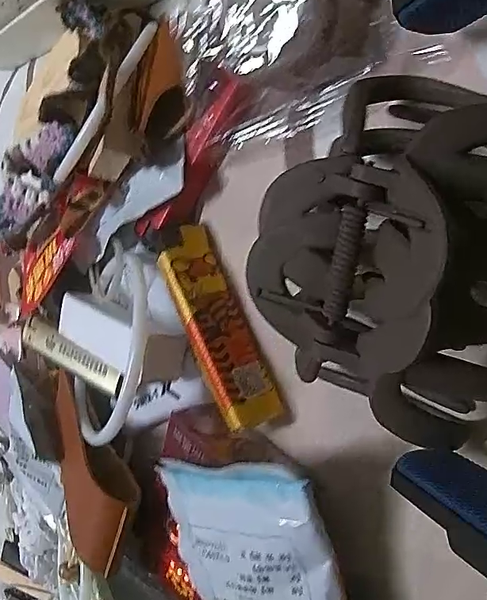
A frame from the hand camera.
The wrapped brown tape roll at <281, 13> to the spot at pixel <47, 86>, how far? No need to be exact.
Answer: approx. 17 cm
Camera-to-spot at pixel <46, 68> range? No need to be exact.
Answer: approx. 24 cm
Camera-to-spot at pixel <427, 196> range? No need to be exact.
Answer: approx. 8 cm
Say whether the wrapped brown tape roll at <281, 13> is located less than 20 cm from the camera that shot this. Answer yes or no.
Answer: yes
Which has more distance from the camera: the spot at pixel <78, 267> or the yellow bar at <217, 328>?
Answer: the spot at pixel <78, 267>
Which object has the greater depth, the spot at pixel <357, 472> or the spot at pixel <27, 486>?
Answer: the spot at pixel <27, 486>
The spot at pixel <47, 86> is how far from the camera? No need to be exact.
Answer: approx. 23 cm
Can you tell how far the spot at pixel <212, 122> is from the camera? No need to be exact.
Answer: approx. 16 cm
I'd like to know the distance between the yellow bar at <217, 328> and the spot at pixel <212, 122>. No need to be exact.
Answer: approx. 7 cm
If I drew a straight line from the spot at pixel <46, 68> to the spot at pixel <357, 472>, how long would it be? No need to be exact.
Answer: approx. 25 cm
